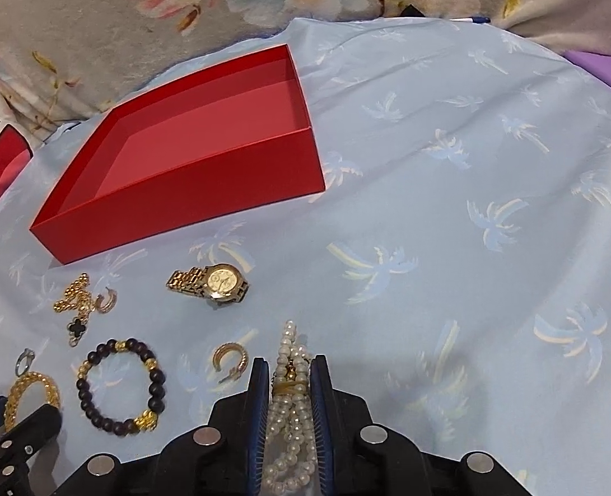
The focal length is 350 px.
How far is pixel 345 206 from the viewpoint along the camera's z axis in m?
0.219

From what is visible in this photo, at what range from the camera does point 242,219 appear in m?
0.233

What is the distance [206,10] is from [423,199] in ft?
1.552

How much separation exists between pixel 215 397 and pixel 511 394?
0.437 ft

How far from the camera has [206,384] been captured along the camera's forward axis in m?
0.153

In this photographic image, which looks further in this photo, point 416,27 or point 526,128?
point 416,27

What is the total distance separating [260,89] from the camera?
39.0 cm

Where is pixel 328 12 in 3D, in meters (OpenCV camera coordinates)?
(0.040, -0.374, 0.455)

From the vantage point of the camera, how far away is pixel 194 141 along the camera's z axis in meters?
0.336

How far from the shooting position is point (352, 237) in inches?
7.86

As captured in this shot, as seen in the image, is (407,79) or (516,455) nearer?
(516,455)

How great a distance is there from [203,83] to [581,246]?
41.3cm

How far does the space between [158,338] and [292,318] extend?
0.079 meters

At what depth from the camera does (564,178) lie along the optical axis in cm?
19.6

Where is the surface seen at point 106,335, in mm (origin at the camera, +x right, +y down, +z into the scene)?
(-126, 53, 188)

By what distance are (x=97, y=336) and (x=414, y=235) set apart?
0.672 ft

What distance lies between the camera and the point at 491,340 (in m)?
0.136

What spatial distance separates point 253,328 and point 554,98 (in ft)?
1.237

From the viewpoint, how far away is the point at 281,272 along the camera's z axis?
0.632 feet

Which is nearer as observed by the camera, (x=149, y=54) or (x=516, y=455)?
(x=516, y=455)

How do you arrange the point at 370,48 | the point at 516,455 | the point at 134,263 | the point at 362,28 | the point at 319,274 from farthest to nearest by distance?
the point at 362,28, the point at 370,48, the point at 134,263, the point at 319,274, the point at 516,455

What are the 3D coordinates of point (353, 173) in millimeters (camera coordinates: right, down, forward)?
(34, -53, 241)

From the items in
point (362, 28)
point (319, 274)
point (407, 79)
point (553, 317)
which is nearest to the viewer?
point (553, 317)
